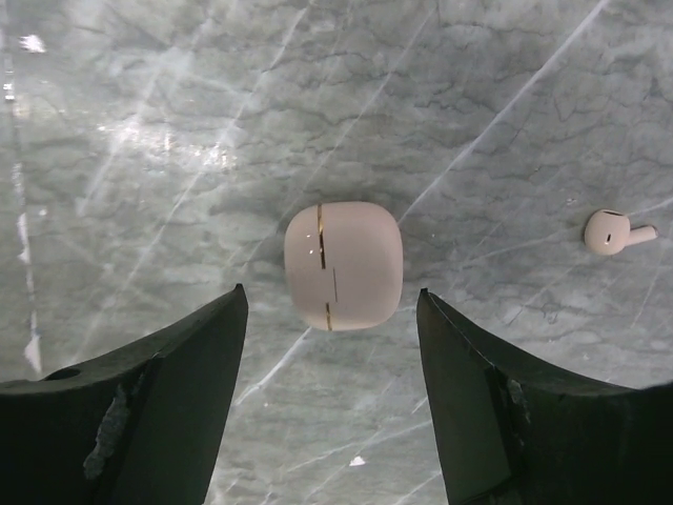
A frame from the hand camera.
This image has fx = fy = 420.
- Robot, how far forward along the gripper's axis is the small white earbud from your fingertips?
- 2.8 cm.
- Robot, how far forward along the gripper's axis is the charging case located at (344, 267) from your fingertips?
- 1.0 cm.
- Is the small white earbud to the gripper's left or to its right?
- Right.
